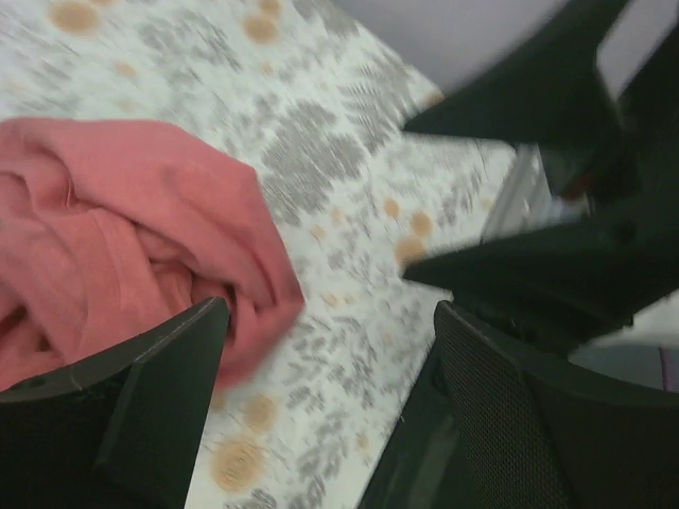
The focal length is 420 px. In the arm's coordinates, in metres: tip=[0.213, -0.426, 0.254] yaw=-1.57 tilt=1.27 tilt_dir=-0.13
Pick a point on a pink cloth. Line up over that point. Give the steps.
Pink cloth: pixel (131, 222)
Going straight down, the gripper lands at: (241, 363)
Gap right in the image: about -0.082 m
Gap up in the image: about 0.070 m
Image right, in the arm's axes = (cos(yaw), sin(yaw)) = (cos(-1.57), sin(-1.57)) = (0.001, -1.000)
Image up, in the arm's axes = (-sin(yaw), cos(yaw)) = (1.000, 0.001)
Move = gap right * image right + gap up * image up = -0.082 * (0.001, -1.000) + 0.070 * (1.000, 0.001) = (0.070, 0.082) m
Target = tip + move = (0.213, -0.426) + (0.070, 0.082) = (0.283, -0.344) m
Distance to move = sqrt(0.070^2 + 0.082^2) = 0.108 m
Lined up before moving (within 0.02 m)? 0.108 >= 0.02, so no
